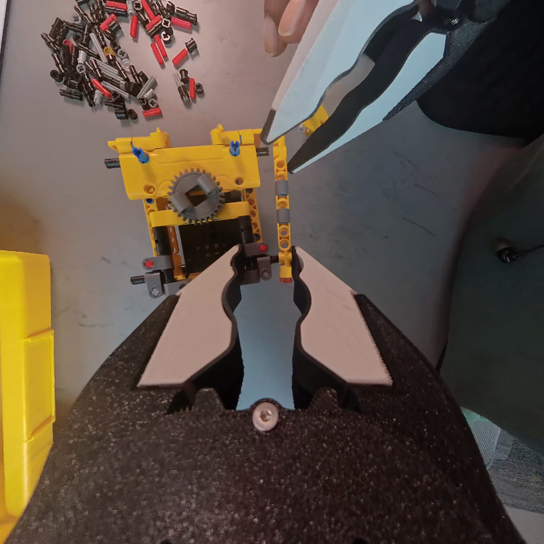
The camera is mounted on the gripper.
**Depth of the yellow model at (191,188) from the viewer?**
11.9cm.

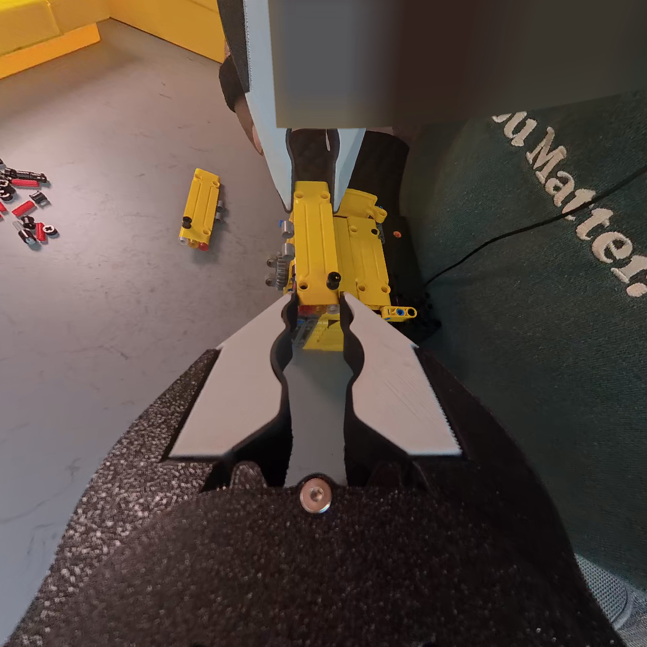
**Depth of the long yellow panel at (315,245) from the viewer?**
15.9cm.

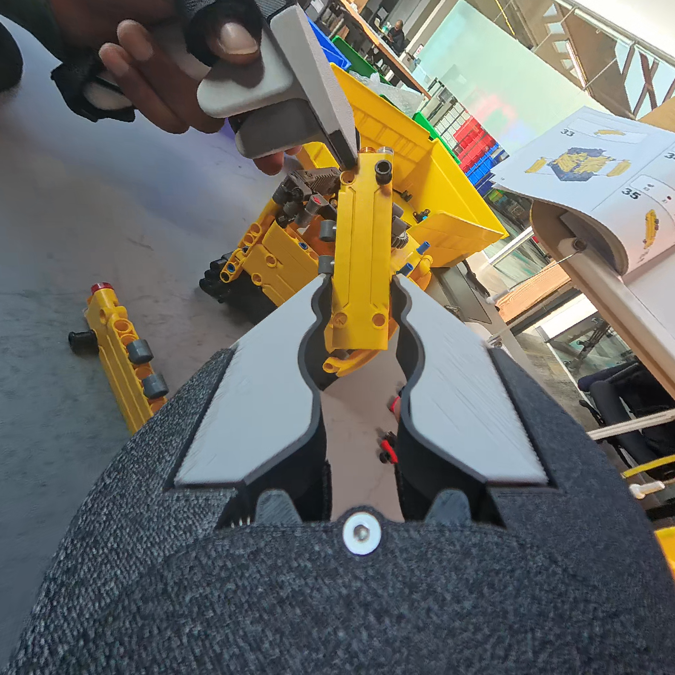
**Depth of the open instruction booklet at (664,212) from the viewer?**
24.0cm.

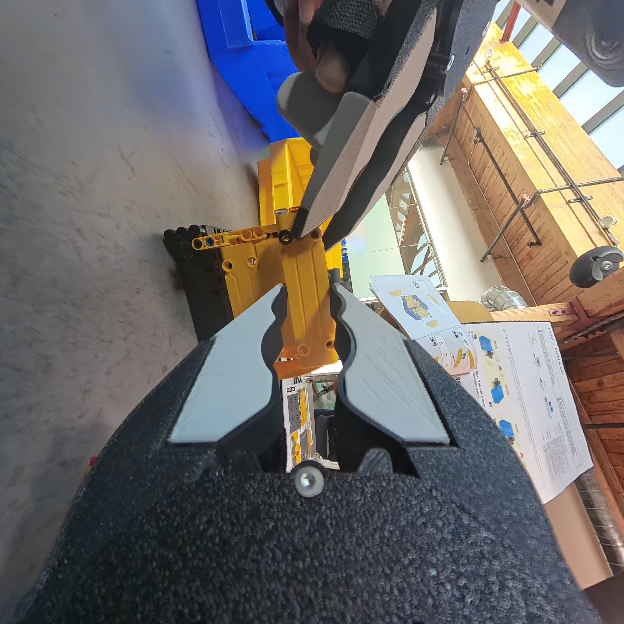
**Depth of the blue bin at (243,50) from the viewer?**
26.4cm.

